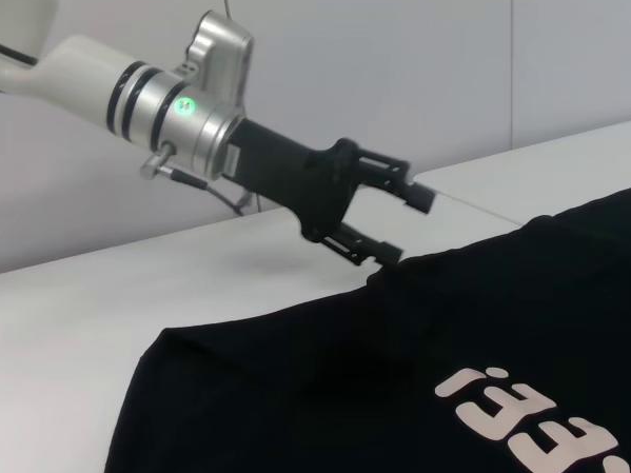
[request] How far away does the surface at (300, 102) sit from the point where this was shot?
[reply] 80.3 centimeters
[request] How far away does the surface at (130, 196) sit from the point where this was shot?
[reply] 76.1 centimeters
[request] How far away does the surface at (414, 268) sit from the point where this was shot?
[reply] 57.2 centimeters
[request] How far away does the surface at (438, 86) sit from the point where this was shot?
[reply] 86.9 centimeters
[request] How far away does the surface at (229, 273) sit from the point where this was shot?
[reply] 63.5 centimeters
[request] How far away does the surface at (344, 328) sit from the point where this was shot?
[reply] 48.9 centimeters
